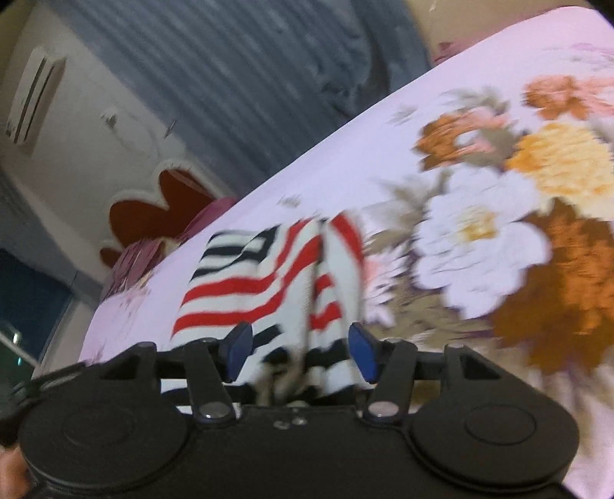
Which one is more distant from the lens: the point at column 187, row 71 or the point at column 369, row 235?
the point at column 187, row 71
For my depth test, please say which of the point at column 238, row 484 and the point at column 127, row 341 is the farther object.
the point at column 127, row 341
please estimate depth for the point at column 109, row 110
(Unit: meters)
1.399 m
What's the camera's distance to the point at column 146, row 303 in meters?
0.642 m
